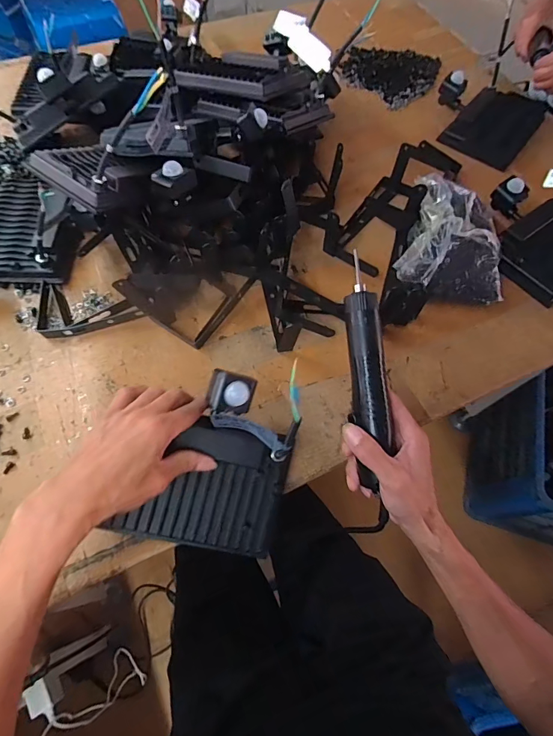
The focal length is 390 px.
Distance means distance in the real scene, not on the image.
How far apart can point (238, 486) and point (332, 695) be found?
0.951 ft

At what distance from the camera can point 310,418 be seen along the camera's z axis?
46.4cm

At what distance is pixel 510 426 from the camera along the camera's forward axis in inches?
42.01

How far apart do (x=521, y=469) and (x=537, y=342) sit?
23.40 inches

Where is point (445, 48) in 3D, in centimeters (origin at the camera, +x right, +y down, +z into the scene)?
(36.2, -68.3, 83.5)

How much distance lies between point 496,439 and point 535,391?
17.7 cm

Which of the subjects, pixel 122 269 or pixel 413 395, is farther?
pixel 122 269

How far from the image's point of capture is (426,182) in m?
0.552

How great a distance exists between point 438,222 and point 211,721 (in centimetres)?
69.1

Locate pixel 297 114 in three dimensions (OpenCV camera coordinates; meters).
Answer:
(0.030, -0.363, 0.560)

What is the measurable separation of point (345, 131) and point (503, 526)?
3.574ft

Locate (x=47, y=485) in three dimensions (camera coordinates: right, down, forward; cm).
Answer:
(-17.2, 8.9, 29.3)

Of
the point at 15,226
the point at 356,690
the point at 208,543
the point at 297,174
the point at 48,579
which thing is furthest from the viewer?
the point at 297,174

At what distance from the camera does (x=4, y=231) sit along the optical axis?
537 millimetres

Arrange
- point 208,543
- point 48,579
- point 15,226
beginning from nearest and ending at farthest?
1. point 48,579
2. point 208,543
3. point 15,226

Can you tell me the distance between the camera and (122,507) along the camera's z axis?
30.3 centimetres

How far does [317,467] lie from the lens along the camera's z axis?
437 mm

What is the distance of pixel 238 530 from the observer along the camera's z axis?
1.295 ft

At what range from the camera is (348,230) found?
0.603m

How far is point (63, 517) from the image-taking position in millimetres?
274

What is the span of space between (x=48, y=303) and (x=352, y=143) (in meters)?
0.568

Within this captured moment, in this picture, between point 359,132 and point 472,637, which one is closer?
point 472,637

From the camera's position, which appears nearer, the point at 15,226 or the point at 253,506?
the point at 253,506
